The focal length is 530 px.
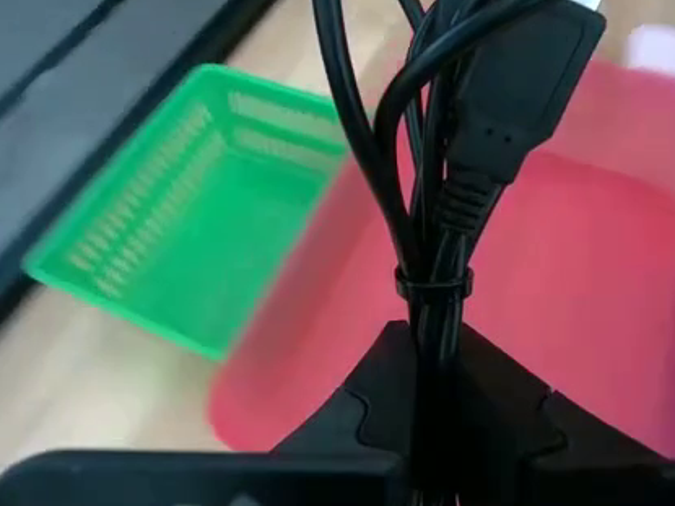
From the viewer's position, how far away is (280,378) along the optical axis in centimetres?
25.8

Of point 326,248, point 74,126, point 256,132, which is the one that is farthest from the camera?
point 74,126

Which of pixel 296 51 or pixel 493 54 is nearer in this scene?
pixel 493 54

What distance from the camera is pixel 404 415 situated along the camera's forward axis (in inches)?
2.61

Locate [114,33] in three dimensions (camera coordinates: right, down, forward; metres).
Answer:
(-0.781, -0.771, 1.876)

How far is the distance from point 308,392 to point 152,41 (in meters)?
1.860

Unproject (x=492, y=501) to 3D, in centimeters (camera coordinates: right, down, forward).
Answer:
(2.0, 3.3, 6.8)

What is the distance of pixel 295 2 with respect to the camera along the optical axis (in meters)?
0.428

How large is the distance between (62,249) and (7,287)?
0.218 feet

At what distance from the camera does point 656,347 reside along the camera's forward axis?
0.262 m

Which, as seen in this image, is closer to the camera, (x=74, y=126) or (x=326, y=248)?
(x=326, y=248)

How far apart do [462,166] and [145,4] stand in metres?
2.168

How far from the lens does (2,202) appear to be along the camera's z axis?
4.957 feet

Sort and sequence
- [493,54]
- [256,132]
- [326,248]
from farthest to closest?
[256,132], [326,248], [493,54]

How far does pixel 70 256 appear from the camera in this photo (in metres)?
0.258

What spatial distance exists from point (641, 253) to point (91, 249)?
297 millimetres

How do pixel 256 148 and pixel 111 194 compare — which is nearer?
pixel 111 194

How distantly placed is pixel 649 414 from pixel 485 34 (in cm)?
23.9

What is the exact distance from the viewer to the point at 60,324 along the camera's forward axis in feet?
0.955

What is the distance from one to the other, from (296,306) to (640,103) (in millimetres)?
217

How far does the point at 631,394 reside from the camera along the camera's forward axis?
0.251 metres

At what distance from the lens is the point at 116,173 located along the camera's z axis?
274 mm

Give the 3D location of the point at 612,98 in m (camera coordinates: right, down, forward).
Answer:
(0.153, -0.086, 0.285)
